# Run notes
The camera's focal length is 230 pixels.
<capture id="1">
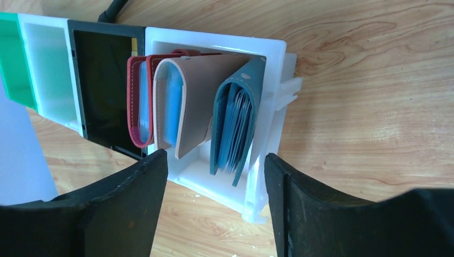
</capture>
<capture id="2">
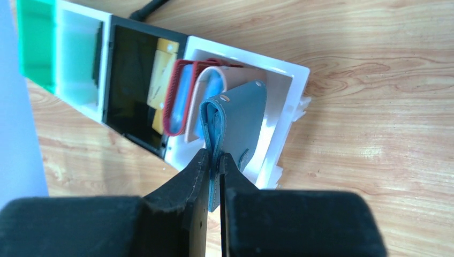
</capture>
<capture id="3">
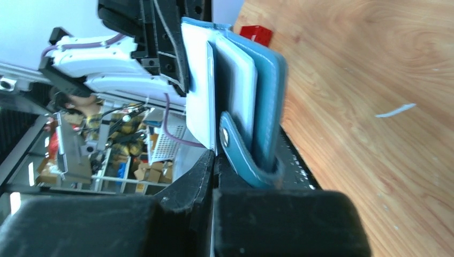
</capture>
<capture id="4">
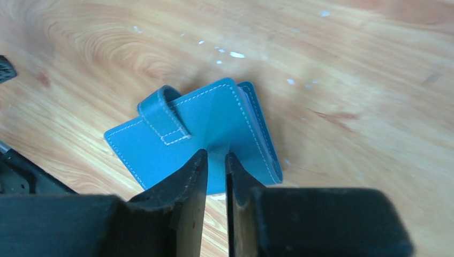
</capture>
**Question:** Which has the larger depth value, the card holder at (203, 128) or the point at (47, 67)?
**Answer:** point at (47, 67)

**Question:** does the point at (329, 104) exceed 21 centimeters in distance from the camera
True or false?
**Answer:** false

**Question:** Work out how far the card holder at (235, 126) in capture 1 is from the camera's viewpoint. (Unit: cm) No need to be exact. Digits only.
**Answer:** 15

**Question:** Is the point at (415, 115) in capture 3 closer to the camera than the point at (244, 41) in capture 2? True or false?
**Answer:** true

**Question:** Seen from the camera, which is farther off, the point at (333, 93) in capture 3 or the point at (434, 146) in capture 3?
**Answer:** point at (333, 93) in capture 3

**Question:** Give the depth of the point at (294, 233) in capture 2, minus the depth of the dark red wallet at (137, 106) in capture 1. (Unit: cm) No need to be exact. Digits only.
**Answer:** -16

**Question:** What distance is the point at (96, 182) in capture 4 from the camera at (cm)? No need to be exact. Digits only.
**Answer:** 24

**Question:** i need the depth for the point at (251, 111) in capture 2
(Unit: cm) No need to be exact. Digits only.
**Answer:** 17

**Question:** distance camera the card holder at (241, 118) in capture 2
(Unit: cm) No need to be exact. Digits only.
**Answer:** 16

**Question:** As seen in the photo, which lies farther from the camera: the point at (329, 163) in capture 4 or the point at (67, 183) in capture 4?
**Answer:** point at (67, 183) in capture 4

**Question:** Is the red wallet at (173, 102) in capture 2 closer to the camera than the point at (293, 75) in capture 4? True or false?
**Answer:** false

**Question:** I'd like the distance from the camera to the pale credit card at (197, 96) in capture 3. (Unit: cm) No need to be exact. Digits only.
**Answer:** 18

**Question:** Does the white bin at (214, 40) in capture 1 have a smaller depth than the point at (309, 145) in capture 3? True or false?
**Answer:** true

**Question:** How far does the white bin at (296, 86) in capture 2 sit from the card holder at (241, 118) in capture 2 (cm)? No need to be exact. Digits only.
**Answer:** 6

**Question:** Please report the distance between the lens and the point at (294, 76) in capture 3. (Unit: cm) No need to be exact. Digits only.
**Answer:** 36

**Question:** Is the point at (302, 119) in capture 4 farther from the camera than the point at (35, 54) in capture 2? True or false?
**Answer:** false

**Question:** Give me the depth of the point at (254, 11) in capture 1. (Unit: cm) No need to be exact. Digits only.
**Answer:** 22

